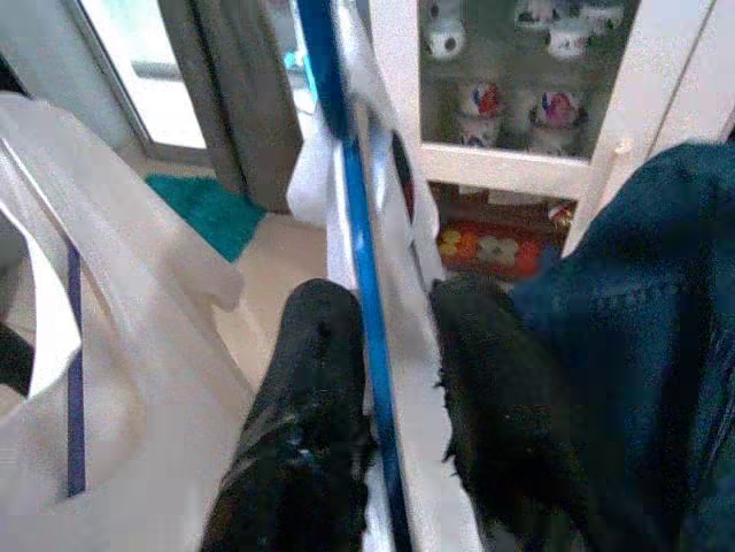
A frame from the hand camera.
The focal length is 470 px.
**How far off is the spot at (655, 110) from whoever took this picture?
[1] 35.9 centimeters
[2] 57.3 centimeters
[3] 91.3 centimeters
[4] 22.5 centimeters**
[2]

**How far off is the spot at (312, 450) from whoever took this picture?
[1] 1.9 centimeters
[2] 5.9 centimeters
[3] 3.3 centimeters**
[2]

**How far off is the spot at (193, 69) from whoever took this picture?
[1] 104.4 centimeters
[2] 63.9 centimeters
[3] 39.1 centimeters**
[1]

**How far off is the spot at (648, 332) from whoever took this picture?
[1] 13.6 centimeters
[2] 3.7 centimeters
[3] 7.1 centimeters
[4] 25.9 centimeters**
[1]

**How far off is the spot at (206, 96) from whoever took this picture?
[1] 208.3 centimeters
[2] 29.6 centimeters
[3] 56.8 centimeters
[4] 108.7 centimeters**
[4]

**How far off is the spot at (540, 202) from whoever took this picture?
[1] 39.9 centimeters
[2] 83.1 centimeters**
[2]

